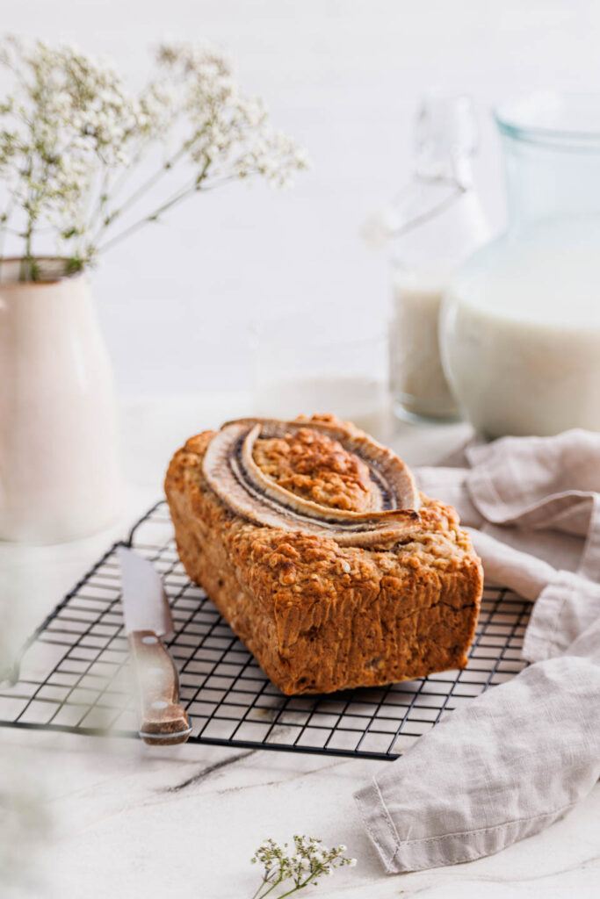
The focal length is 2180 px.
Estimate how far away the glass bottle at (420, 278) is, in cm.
163.3
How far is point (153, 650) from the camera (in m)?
1.308
